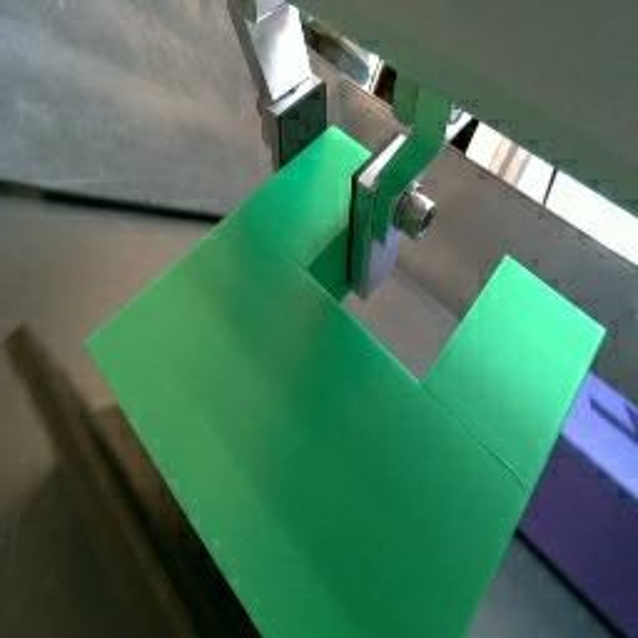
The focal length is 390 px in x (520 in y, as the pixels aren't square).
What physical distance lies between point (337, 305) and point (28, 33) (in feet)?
0.852

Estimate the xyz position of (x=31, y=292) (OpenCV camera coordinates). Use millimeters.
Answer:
(-128, -9, 175)

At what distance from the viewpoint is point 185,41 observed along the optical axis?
34.9 cm

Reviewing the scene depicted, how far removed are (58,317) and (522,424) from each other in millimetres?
183

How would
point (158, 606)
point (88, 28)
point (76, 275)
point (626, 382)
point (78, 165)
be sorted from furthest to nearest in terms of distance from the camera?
point (626, 382), point (88, 28), point (78, 165), point (76, 275), point (158, 606)

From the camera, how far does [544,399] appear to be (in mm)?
94

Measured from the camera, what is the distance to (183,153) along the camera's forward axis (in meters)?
0.324

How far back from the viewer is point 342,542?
82 mm

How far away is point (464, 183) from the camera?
1.726 ft

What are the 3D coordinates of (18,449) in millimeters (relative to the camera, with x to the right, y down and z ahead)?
(-94, 32, 123)

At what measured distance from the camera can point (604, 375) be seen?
447mm

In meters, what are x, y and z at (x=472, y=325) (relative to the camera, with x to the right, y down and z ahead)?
(0.043, 0.001, 0.104)

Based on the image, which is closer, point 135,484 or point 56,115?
point 135,484

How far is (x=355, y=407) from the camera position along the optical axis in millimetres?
95

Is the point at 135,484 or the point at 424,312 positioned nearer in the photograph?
the point at 135,484

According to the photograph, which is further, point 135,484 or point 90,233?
point 90,233

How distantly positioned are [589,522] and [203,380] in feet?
0.704

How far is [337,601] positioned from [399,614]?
0.49 inches

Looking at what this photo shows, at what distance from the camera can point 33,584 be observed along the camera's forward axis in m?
0.100

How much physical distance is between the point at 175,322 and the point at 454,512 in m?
0.077

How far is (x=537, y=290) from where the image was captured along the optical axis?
0.357ft

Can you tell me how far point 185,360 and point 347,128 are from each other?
0.559 m

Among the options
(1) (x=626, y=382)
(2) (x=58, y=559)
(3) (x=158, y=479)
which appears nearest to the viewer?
(2) (x=58, y=559)
